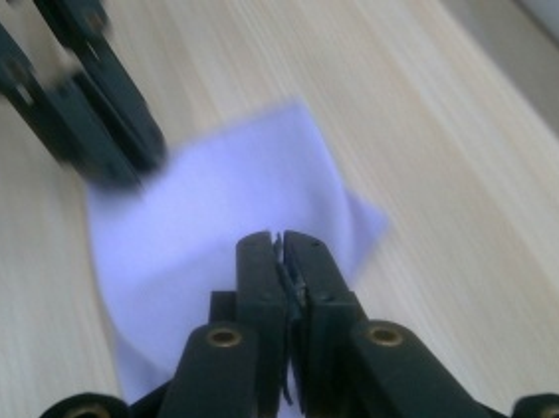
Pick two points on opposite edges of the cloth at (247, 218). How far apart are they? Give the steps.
Physical span ≈ 9.6 cm
Endpoints: (104, 299), (334, 170)
Span in the image = √((334 − 104)² + (299 − 170)²) = 264 px
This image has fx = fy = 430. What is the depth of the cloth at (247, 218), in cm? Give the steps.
Depth = focal length × physical span ÷ span in the image = 430 × 9.6 ÷ 264 = 15.6 cm
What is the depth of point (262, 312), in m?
0.067
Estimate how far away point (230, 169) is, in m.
0.165
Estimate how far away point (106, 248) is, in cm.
15.1
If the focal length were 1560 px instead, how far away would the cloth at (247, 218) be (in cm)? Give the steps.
Depth = focal length × physical span ÷ span in the image = 1560 × 9.6 ÷ 264 = 56.7 cm
